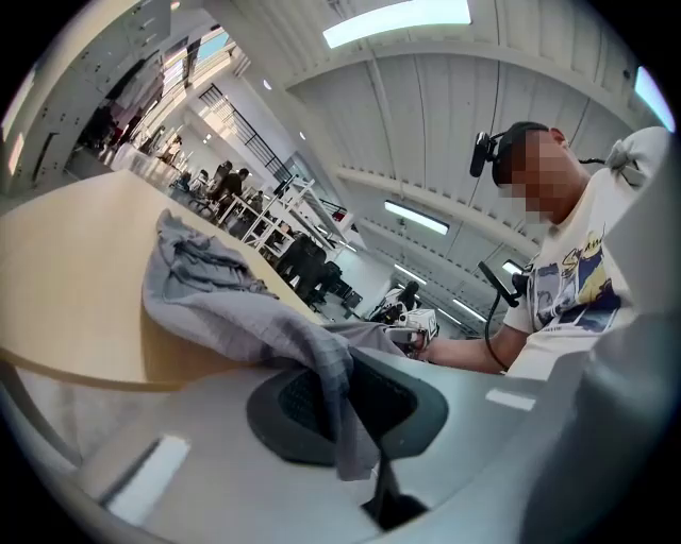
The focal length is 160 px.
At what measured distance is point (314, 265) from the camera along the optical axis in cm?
216.7

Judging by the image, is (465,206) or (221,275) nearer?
(221,275)

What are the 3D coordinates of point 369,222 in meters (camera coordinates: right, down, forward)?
(0.940, -1.414, 4.614)

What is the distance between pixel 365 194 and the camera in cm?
353.8

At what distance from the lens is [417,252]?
3896 mm

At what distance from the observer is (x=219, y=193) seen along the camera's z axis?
9.014 feet

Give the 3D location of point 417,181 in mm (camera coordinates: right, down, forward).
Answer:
(1241, -1392, 2172)

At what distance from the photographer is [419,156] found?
5.721 ft

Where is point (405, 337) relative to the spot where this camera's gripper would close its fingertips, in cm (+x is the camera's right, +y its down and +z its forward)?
(15.2, 10.6, 23.7)

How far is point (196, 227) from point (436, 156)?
244.3cm

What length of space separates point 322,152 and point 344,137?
583mm

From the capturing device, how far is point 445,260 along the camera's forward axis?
11.580 feet

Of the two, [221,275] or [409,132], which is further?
[409,132]

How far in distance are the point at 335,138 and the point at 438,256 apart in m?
3.484

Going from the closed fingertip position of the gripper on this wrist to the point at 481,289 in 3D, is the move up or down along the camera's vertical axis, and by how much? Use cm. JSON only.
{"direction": "down", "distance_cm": 40.0}

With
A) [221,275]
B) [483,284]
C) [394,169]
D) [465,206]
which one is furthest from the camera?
[483,284]

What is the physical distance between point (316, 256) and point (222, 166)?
9.593 ft

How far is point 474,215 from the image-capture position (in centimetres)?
176.1

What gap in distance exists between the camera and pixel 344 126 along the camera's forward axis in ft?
6.804

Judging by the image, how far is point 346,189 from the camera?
3726 millimetres

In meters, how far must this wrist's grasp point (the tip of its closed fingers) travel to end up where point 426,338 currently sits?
0.345

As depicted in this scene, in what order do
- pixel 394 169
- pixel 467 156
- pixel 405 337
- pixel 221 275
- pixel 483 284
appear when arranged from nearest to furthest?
pixel 405 337 < pixel 221 275 < pixel 467 156 < pixel 394 169 < pixel 483 284

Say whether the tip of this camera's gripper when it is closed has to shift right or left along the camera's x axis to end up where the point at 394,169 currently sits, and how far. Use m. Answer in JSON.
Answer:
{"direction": "right", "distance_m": 0.911}

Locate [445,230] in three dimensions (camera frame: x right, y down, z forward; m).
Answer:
(1.622, -0.608, 2.134)

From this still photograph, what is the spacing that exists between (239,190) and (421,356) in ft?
13.652

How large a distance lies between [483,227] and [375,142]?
198.8 centimetres

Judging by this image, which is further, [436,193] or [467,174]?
[436,193]
